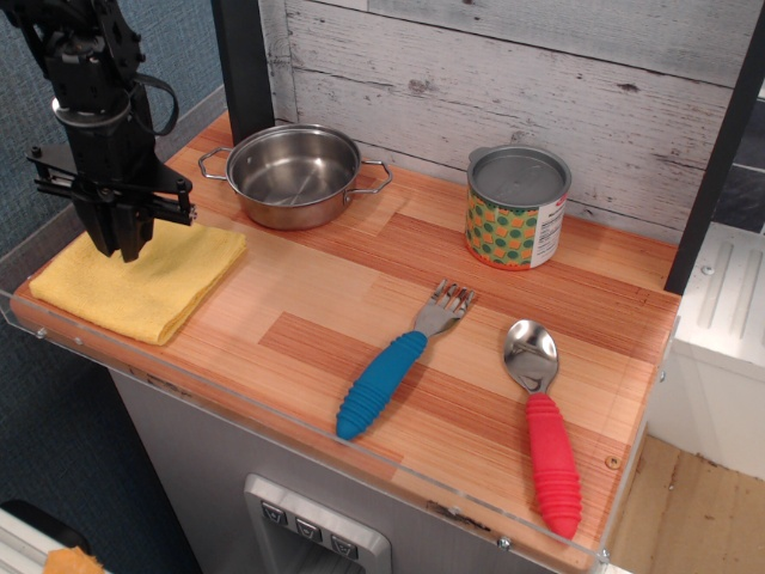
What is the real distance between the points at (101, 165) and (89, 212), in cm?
4.0
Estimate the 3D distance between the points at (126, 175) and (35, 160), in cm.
5.7
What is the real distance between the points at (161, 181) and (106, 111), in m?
0.053
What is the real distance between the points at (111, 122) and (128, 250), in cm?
9.9
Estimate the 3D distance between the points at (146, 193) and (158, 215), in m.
0.015
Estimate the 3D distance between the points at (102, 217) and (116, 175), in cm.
4.6
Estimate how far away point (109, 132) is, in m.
0.399
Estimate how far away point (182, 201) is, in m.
0.436
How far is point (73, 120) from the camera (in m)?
0.389
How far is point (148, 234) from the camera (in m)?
0.482
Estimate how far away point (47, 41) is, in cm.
38.2
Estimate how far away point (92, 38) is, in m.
0.382
